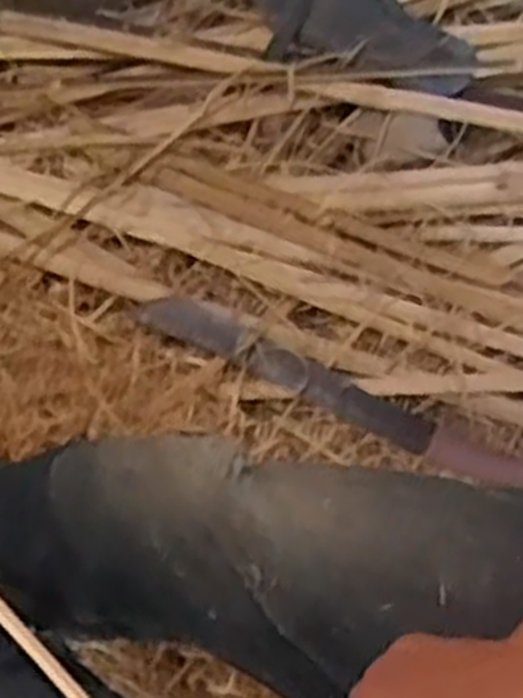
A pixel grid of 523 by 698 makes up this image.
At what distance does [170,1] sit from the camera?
44.00 inches

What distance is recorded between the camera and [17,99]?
106.8 centimetres

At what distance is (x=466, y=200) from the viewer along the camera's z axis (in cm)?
98.8

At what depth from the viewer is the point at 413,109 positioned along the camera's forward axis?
1.01m

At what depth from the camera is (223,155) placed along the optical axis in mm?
1010

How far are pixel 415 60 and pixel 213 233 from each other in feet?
0.89

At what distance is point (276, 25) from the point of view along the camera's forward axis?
1.08 metres

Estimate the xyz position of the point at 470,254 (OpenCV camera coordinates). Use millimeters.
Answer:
(201, -90, 973)

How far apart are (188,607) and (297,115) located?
57.8 cm

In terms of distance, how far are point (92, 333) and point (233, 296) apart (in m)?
0.13

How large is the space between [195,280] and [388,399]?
21.6 centimetres

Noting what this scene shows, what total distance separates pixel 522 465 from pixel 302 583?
358 millimetres

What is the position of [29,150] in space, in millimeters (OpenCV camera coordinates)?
(-223, -192, 1041)

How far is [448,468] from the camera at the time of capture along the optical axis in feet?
2.81

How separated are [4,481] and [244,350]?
0.25 m

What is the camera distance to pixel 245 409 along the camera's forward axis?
90.8cm

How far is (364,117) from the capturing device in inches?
40.11

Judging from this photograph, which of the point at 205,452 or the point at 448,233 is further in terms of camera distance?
the point at 448,233

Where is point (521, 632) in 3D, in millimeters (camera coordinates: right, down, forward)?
(119, 131, 456)
